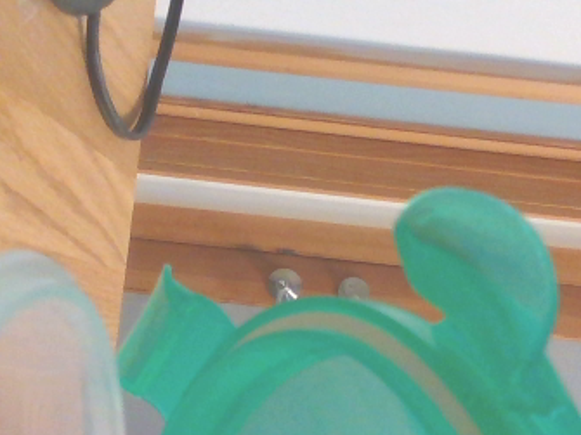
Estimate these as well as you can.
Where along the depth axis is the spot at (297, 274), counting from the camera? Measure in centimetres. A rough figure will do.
196

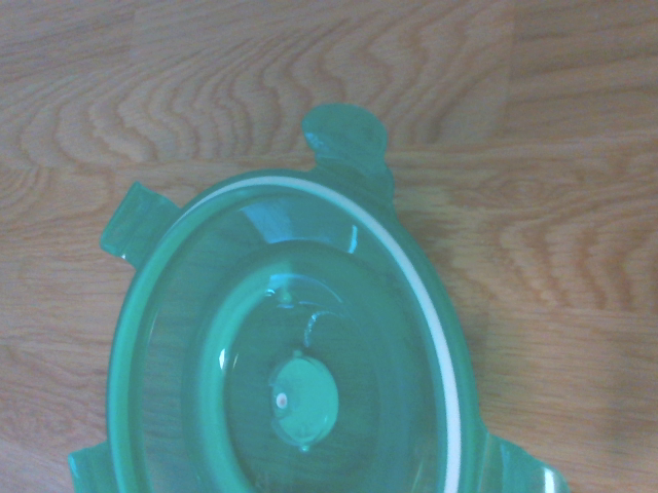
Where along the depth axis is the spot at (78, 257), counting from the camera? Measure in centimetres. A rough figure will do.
33

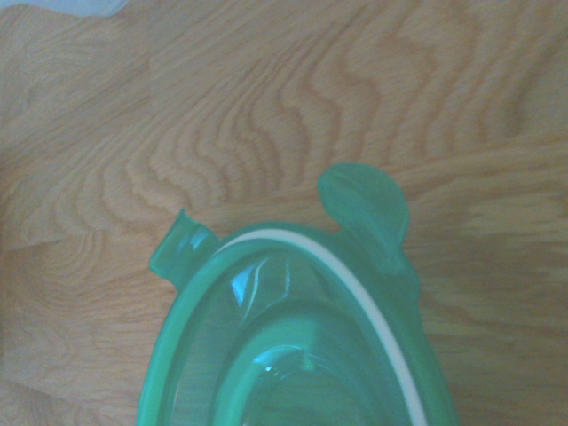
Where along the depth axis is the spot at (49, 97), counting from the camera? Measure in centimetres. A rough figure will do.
35

